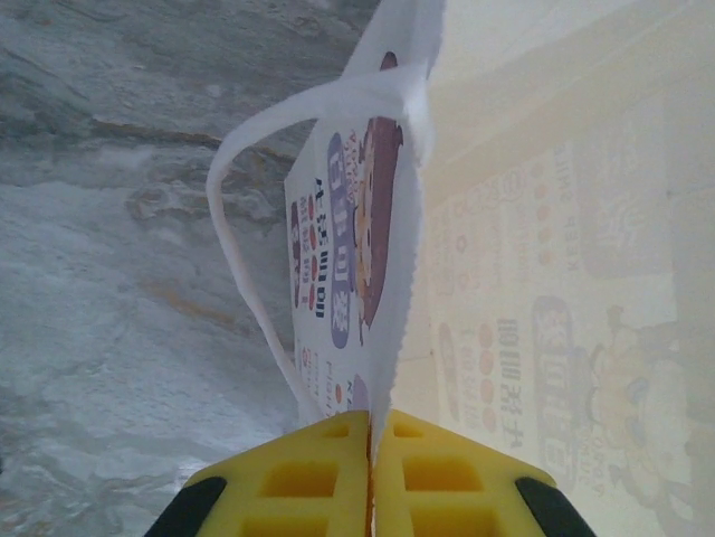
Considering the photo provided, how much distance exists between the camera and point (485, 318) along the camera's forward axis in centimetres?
26.4

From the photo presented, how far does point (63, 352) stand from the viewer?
11.72 inches

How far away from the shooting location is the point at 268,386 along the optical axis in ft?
1.085

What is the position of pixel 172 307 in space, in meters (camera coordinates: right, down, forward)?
(-0.138, 0.027, 0.317)

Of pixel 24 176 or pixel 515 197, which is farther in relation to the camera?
pixel 24 176

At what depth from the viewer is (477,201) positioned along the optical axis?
261 millimetres

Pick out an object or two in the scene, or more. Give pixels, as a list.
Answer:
- printed paper bag (559, 270)

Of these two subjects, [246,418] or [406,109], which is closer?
[406,109]

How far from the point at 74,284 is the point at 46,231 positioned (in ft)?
0.135

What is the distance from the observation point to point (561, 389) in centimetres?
21.5

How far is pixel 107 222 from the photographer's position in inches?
12.15

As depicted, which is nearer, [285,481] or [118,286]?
[285,481]

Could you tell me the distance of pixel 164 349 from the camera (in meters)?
0.314

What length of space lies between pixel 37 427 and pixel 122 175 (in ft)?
0.595

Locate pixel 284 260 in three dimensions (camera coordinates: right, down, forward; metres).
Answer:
(-0.061, -0.007, 0.338)

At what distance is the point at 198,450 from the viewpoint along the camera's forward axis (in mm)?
316

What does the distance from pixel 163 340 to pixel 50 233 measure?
0.106 meters

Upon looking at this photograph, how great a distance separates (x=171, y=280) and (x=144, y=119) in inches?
4.70
